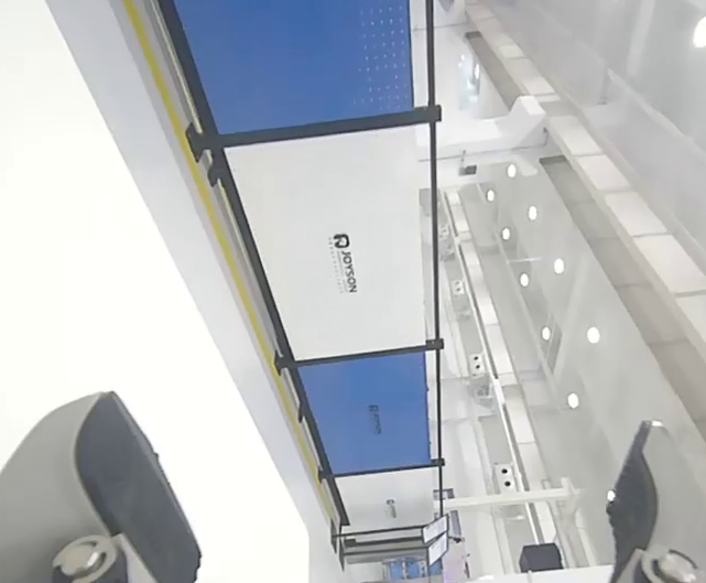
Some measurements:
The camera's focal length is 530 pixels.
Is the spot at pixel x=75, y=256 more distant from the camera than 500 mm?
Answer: No.
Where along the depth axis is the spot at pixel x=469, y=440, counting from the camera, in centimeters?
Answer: About 555.1 cm.
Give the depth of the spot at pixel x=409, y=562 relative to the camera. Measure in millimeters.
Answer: About 3976 mm.
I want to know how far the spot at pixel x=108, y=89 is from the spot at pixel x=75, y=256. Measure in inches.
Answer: About 63.5 in.
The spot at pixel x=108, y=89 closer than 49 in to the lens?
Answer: No.
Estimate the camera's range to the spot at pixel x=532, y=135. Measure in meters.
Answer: About 6.440 m.
